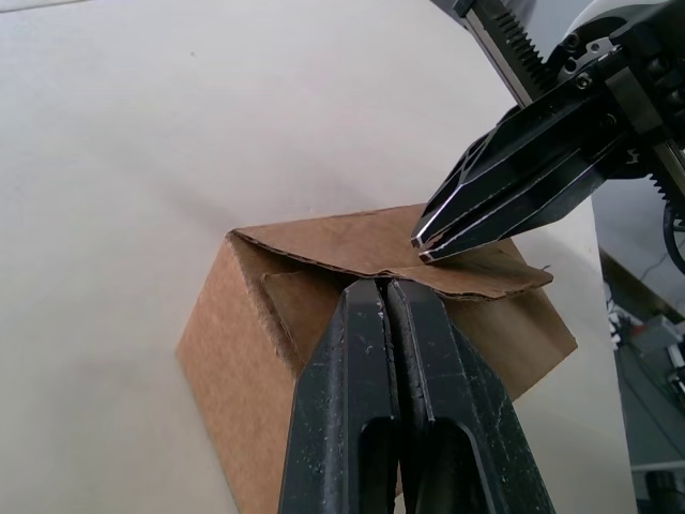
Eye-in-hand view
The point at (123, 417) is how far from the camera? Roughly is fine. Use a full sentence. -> The point at (123, 417) is at a depth of 12cm.
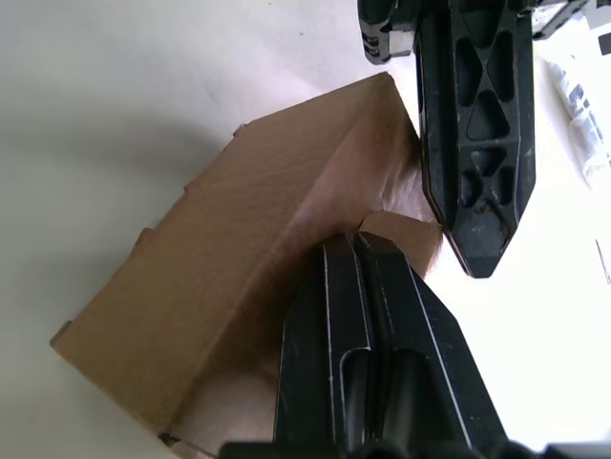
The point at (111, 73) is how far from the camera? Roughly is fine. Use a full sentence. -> The point at (111, 73) is at a depth of 12cm.
